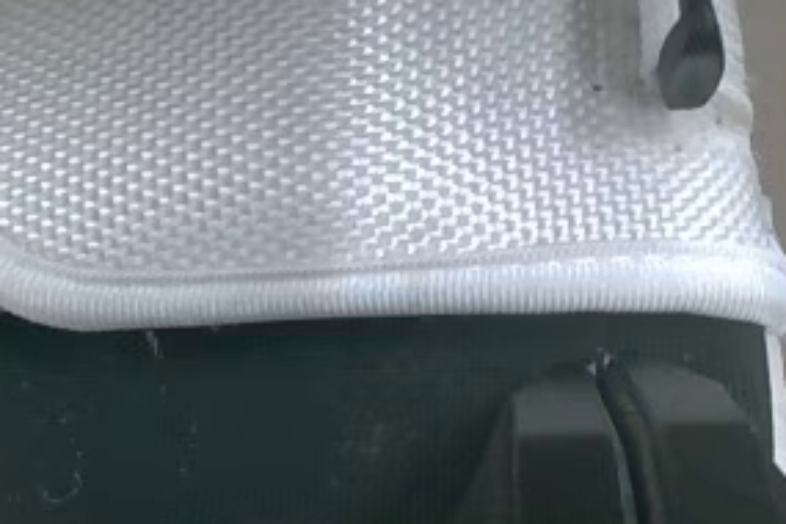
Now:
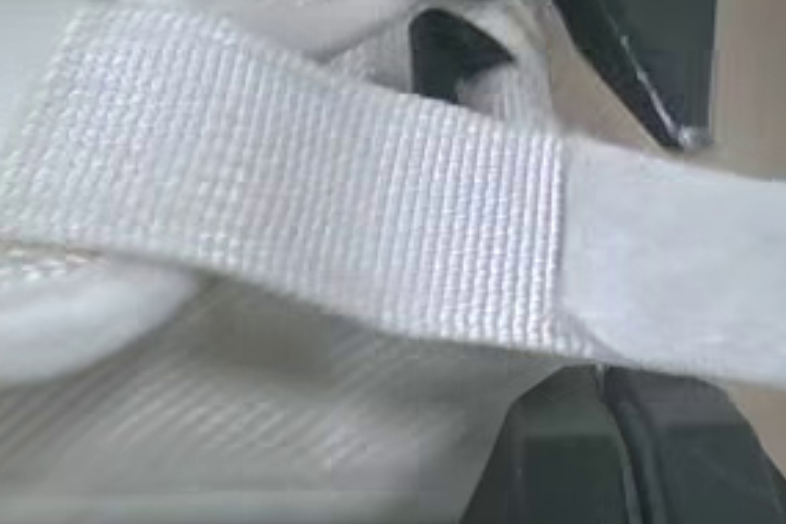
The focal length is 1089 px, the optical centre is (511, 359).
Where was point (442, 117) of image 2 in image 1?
moved
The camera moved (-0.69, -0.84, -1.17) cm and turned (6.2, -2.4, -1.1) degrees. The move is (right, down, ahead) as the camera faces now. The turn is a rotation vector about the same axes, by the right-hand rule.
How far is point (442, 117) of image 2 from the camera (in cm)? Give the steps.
In image 1: it moved, so can't triangulate
Depth by eye: about 9.4 cm
